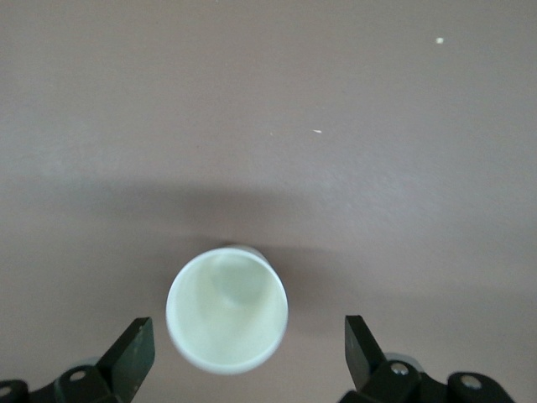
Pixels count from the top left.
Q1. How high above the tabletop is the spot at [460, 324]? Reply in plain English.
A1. It's 0.0 cm up.

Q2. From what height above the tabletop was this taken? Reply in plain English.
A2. The camera is at 27.8 cm.

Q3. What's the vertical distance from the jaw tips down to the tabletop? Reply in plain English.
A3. I'd estimate 11.6 cm.

